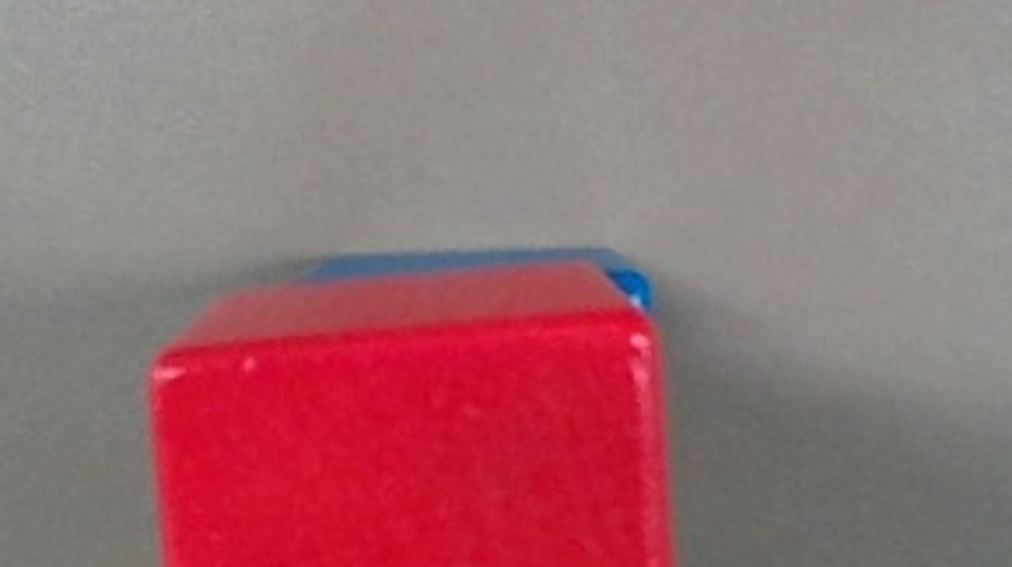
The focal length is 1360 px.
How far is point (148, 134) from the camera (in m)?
0.22
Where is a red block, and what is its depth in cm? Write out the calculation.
Pixel: (407, 467)
Edges: (167, 565), (666, 529)
Size in pixels = √((666 - 167)² + (565 - 529)²) = 500 px
Physical size ≈ 4.9 cm
Depth = focal length · physical size / size in pixels = 1360 · 4.9 / 500 = 13.3 cm
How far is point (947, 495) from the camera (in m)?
0.23
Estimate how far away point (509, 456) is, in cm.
13.1
